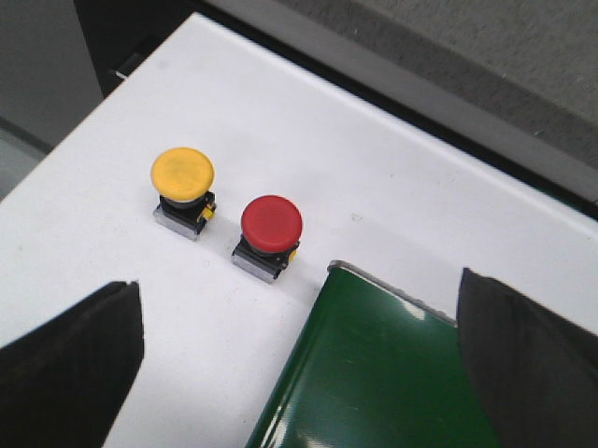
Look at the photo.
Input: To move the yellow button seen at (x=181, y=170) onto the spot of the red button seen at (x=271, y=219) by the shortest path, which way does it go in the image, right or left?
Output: right
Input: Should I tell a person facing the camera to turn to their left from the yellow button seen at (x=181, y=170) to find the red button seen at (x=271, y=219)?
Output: yes
